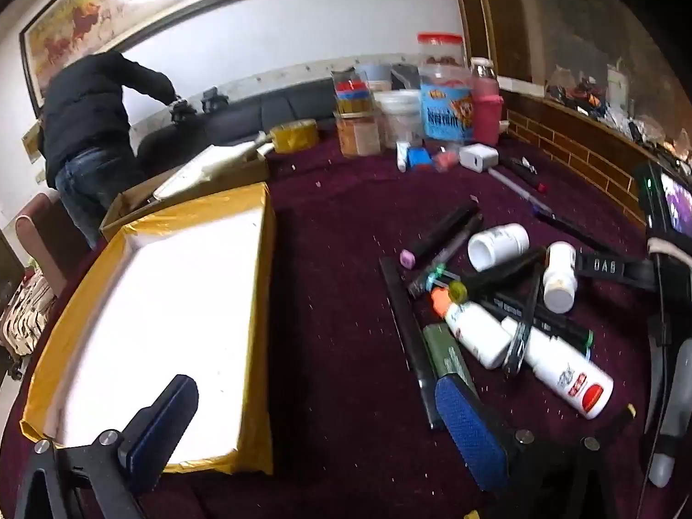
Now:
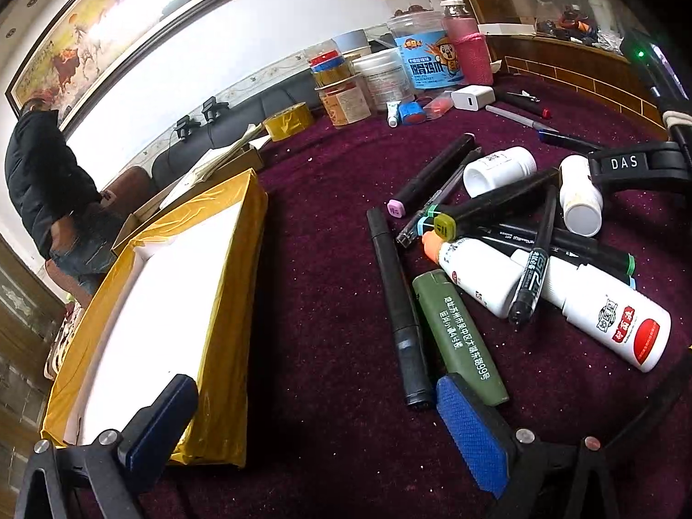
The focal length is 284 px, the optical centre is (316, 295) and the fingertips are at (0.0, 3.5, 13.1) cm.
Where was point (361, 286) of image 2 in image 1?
[374, 324]
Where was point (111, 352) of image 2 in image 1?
[98, 342]
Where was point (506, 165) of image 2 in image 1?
[507, 242]
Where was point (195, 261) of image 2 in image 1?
[196, 267]
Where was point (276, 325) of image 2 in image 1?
[292, 348]
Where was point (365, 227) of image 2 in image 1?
[377, 270]
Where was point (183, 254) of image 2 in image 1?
[183, 253]
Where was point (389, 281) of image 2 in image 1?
[407, 329]
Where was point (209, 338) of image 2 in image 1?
[249, 356]
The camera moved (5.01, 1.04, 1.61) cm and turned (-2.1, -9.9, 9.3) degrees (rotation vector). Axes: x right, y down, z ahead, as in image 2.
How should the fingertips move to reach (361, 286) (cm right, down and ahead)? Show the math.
Same point in image 1: (374, 324)
Lens distortion: small
With the camera's turn undone = (374, 324) rotated by (2.1, 9.9, -9.3) degrees = (430, 300)
Parallax in x = 430 - 361 = 69 px
Pixels from centre = 430 - 316 = 114 px
Depth = (focal length * move right - pixels from centre * move ahead) / parallax = (284 * 5.01 - 114 * 1.61) / 69 = (1422.84 - 183.54) / 69 = 1239.3 / 69 = 18.0 cm
Right of the camera = (x - centre x) * depth / focal length = (361 - 316) * 18.0 / 284 = 2.9 cm
Down from the camera = (y - centre y) * depth / focal length = (286 - 295) * 18.0 / 284 = -0.6 cm
From the fingertips = (right, down, depth) - fingertips = (2.9, -0.6, 18.0) - (0.0, 3.5, 13.1) = (2.9, -4.1, 4.9) cm
Between the fingers? no
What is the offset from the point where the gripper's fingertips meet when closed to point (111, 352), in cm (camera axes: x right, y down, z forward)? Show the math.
Same point in image 1: (98, 342)
Lens distortion: significant, but it mostly cancels in the depth
With the camera's turn undone = (98, 342) rotated by (2.1, 9.9, -9.3) degrees = (177, 354)
Parallax in x = 177 - 111 = 66 px
Pixels from centre = 177 - 316 = -139 px
Depth = (focal length * move right - pixels from centre * move ahead) / parallax = (284 * 5.01 - (-139) * 1.61) / 66 = (1422.84 - (-223.79)) / 66 = 1646.63 / 66 = 24.9 cm
Right of the camera ≈ -22.6 cm
Down from the camera ≈ 6.3 cm
From the fingertips = (right, down, depth) - fingertips = (-22.6, 6.3, 24.9) - (0.0, 3.5, 13.1) = (-22.6, 2.8, 11.8) cm
Between the fingers? no
